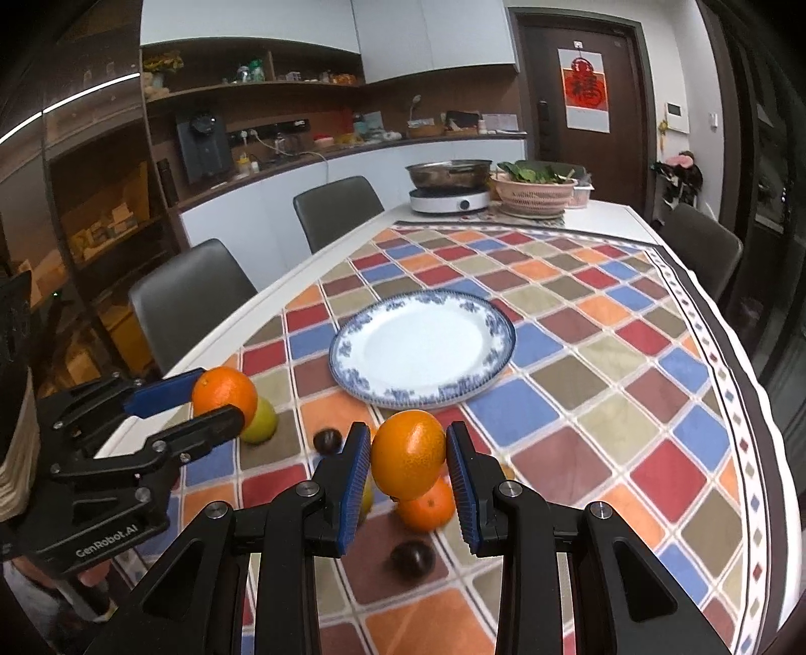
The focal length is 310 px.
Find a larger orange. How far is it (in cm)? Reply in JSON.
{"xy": [407, 456], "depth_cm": 10.8}
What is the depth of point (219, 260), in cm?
81.2
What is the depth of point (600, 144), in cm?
157.8
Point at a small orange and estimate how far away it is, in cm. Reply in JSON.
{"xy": [222, 385], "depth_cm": 13.8}
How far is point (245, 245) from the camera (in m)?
1.022
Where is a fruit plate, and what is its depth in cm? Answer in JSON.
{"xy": [429, 348], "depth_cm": 36.1}
